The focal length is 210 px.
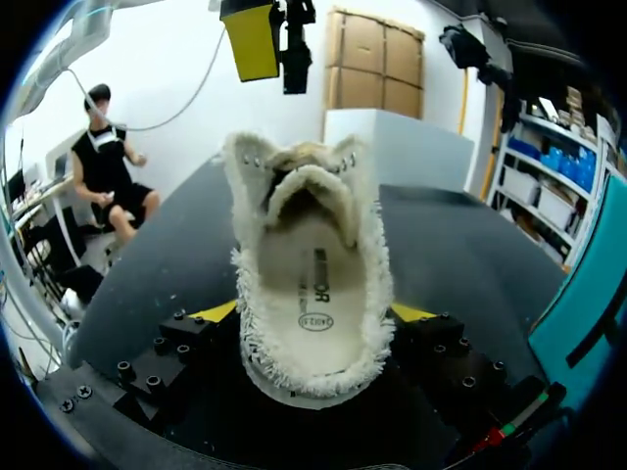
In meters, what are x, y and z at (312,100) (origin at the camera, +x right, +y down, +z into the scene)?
(-0.015, -0.943, 1.277)

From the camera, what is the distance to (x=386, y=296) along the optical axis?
0.277ft

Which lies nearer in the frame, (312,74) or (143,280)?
(143,280)

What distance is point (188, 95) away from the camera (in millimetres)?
1058

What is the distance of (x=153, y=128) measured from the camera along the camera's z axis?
1107mm

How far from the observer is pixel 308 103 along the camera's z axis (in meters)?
1.28

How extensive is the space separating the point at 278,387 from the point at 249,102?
1564 millimetres

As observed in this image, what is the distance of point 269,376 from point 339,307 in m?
0.05

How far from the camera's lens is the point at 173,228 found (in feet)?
0.66

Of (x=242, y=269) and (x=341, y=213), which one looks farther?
(x=341, y=213)

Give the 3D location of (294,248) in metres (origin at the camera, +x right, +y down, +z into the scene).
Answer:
(-0.013, 0.010, 0.132)

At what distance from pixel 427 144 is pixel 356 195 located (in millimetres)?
348

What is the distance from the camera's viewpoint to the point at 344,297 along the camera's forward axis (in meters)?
0.11

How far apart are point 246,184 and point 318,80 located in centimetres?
152.1

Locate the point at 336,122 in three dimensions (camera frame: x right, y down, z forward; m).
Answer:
(0.062, -0.302, 0.519)

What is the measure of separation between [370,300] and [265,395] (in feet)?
0.23

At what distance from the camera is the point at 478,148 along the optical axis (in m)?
1.46

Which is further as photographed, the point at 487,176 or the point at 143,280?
the point at 487,176

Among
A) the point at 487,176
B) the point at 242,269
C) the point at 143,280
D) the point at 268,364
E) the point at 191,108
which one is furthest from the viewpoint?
the point at 487,176

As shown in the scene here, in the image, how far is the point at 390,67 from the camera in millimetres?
1115

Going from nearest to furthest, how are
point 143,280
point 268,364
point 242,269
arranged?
point 268,364 < point 242,269 < point 143,280

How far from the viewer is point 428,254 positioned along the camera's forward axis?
19.3 centimetres

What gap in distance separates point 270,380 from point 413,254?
17.8 centimetres
